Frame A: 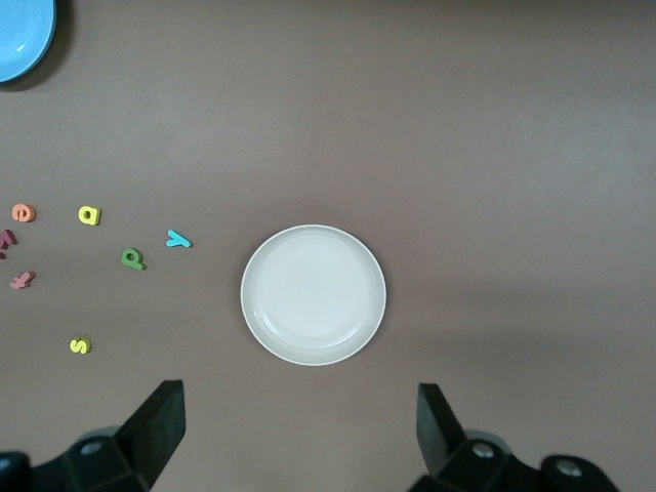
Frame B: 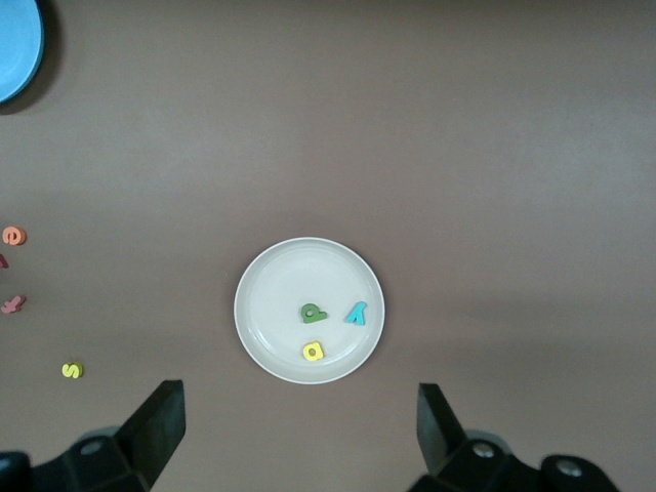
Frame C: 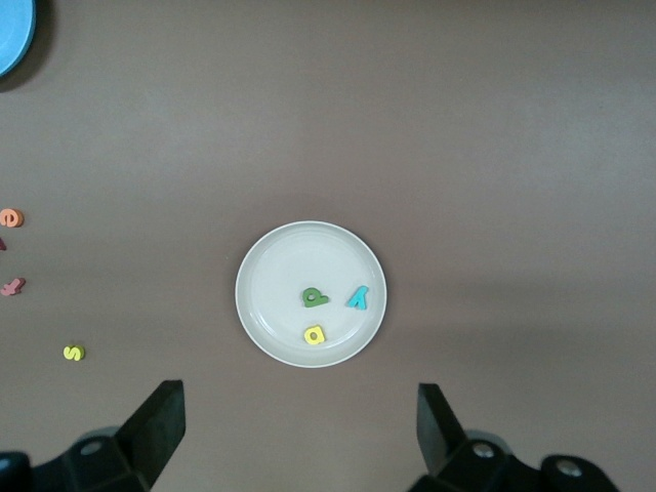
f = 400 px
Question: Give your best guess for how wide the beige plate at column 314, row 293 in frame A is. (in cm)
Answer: about 20.1 centimetres

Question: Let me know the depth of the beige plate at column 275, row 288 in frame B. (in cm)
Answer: about 53.9 centimetres

